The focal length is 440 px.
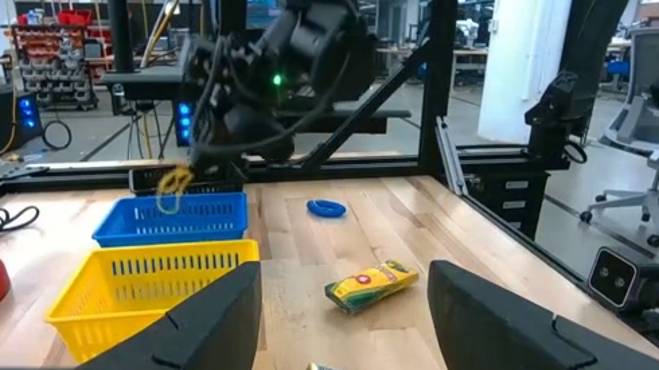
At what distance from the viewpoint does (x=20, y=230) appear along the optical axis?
21.75 inches

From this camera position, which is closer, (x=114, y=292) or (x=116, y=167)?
(x=114, y=292)

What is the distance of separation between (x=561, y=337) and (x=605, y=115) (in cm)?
413.8

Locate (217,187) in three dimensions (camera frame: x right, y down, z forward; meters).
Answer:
(-0.155, 0.004, 0.592)

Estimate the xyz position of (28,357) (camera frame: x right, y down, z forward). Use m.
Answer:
(-0.241, 0.138, 0.330)

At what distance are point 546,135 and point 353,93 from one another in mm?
563

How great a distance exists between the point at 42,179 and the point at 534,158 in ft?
2.883

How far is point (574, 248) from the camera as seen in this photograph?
92.58 inches

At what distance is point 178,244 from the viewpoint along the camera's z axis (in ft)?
1.296

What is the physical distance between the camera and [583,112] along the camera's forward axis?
2.632 ft

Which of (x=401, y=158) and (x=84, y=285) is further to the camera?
(x=401, y=158)

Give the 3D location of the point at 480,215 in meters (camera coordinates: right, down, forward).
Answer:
(0.214, 0.044, 0.627)

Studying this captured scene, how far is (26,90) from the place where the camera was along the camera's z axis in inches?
182.28

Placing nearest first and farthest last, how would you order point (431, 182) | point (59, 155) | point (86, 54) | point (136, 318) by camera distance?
point (136, 318) < point (431, 182) < point (59, 155) < point (86, 54)

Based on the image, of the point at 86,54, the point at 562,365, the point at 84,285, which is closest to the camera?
the point at 562,365

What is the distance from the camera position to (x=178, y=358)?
58mm

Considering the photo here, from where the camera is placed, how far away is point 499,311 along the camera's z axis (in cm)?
7.8

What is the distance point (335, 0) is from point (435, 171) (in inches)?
18.01

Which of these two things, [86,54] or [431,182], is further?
[86,54]

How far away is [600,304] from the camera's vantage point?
1.369 feet

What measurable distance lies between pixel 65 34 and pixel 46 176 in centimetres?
479.9

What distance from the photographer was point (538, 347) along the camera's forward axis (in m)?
0.066

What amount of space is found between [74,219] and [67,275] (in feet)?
0.535
